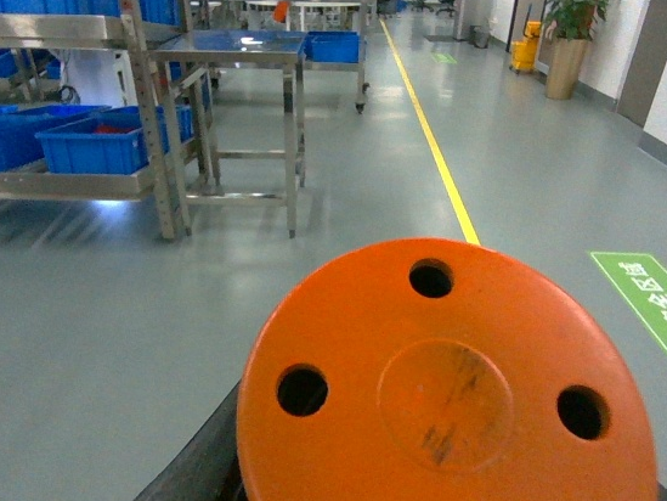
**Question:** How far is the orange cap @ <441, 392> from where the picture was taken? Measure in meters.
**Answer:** 0.076 m

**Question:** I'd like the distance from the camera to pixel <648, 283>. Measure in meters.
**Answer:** 1.949 m

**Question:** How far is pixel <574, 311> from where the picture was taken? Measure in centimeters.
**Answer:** 8.2 cm

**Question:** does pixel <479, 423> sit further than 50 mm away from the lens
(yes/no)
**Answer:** Yes

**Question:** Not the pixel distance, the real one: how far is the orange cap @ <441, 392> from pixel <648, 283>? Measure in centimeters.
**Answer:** 225.5 cm

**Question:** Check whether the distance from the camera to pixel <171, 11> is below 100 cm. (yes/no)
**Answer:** No

